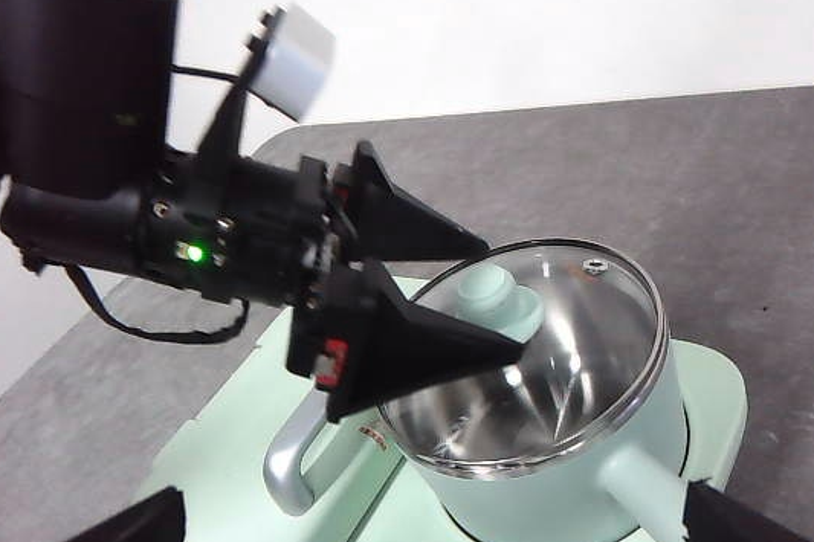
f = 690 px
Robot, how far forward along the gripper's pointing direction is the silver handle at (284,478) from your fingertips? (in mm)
237 mm.

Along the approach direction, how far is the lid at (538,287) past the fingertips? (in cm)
I'd say 25.6 cm.

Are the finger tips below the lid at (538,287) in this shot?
Yes.

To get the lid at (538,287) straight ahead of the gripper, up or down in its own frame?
For pointing at the lid at (538,287), the required vertical shift in gripper coordinates is down.

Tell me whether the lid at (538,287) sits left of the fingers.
No

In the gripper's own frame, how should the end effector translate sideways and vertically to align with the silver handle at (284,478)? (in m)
Move the gripper 0.086 m to the left and 0.144 m down.

